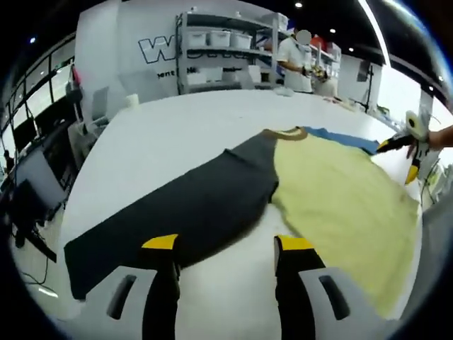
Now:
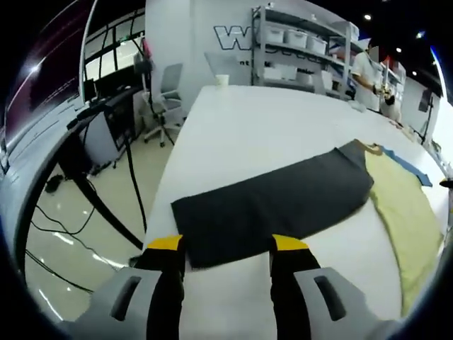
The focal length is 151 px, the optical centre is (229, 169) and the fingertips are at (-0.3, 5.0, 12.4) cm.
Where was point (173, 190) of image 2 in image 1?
[70, 229]
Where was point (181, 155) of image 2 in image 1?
[82, 189]
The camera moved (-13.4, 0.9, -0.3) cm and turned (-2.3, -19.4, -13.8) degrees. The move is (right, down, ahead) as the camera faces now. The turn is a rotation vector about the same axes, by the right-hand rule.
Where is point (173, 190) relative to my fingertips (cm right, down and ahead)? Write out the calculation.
In image 1: (70, 229)
Lens distortion: too large to triangulate
Estimated depth ~ 19.7 cm
Right of the camera ~ -7.8 cm
Down from the camera ~ 2.8 cm
From the fingertips = (right, down, depth) - fingertips = (-7.8, 2.8, 19.7) - (-0.3, 5.0, 12.4) = (-7.5, -2.2, 7.3) cm
Between the fingers? no
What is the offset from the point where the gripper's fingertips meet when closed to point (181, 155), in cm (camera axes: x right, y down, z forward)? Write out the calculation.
In image 1: (82, 189)
Lens distortion: too large to triangulate
Estimated depth ~ 25.9 cm
Right of the camera ~ -8.6 cm
Down from the camera ~ -2.5 cm
From the fingertips = (right, down, depth) - fingertips = (-8.6, -2.5, 25.9) - (-0.3, 5.0, 12.4) = (-8.3, -7.5, 13.5) cm
Between the fingers? no
